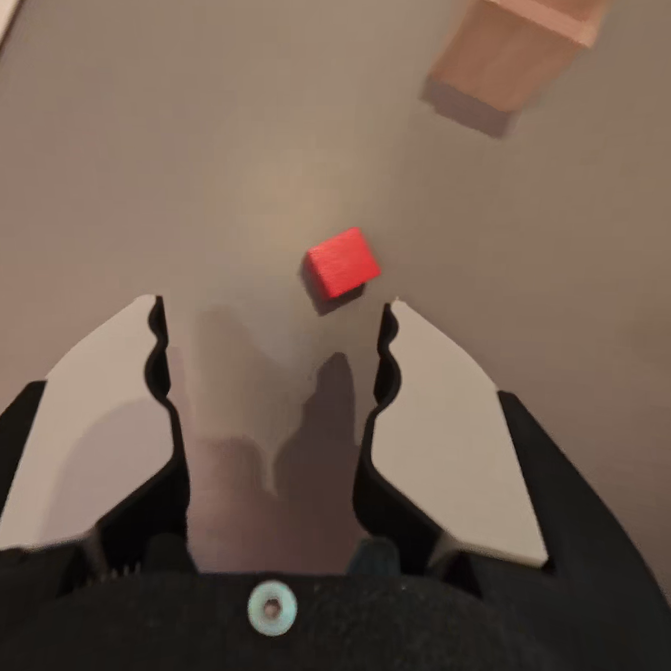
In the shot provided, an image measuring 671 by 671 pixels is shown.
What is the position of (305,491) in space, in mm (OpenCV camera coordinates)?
(-18, 79, 205)

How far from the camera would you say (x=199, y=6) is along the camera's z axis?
0.20 metres

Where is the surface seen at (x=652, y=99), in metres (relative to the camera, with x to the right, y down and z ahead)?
(0.163, -0.125, 0.240)

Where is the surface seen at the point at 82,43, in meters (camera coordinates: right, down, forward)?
(-0.128, -0.147, 0.184)

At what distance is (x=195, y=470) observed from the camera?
7.67 inches

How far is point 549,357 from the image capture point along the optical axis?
230mm

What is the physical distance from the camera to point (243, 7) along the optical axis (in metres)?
0.20

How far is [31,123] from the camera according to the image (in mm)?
179

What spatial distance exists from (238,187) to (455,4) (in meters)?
0.15

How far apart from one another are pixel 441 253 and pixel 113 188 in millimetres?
170

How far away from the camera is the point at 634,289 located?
0.24m

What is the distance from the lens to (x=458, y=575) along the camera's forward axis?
6.4 centimetres

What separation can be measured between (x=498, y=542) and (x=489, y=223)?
18.9 cm

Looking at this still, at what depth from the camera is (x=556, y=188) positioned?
0.23 m

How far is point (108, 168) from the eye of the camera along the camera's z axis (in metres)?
0.19
